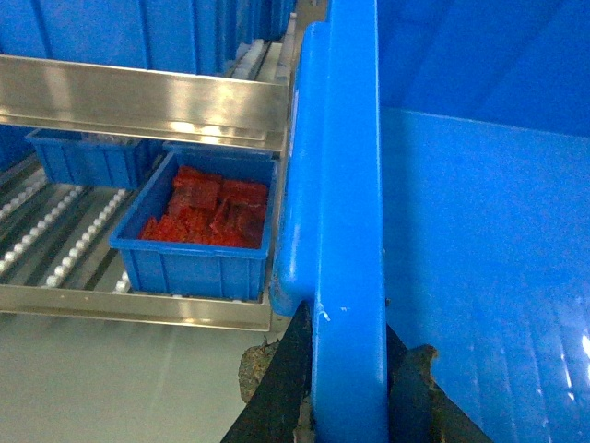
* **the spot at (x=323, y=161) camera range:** 9 cm
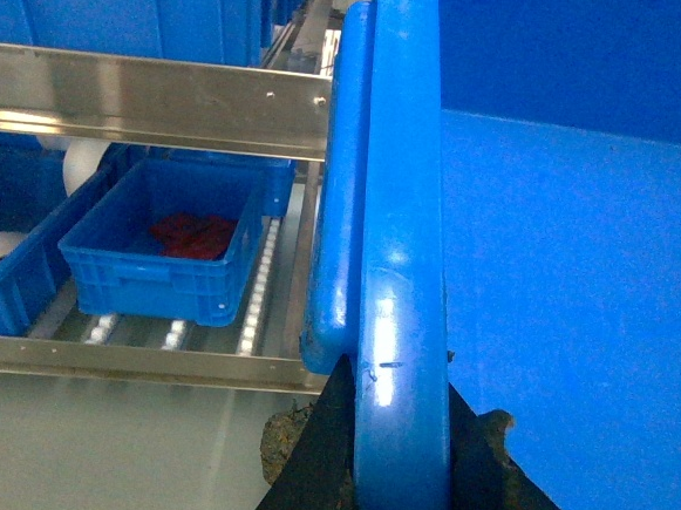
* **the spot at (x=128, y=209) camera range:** 111 cm
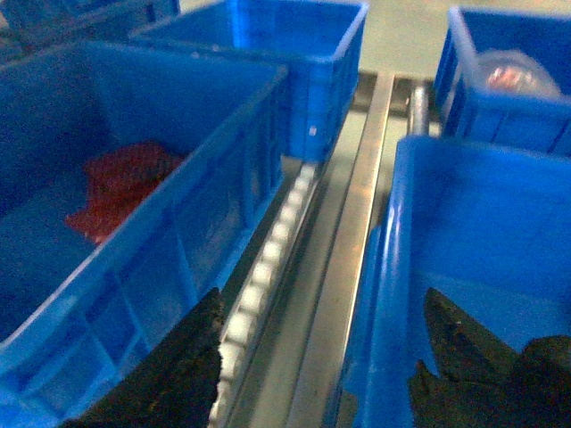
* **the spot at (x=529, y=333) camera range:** 34 cm
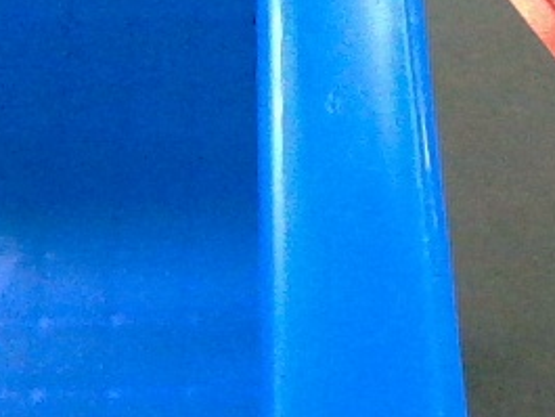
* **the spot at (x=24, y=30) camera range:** 27 cm
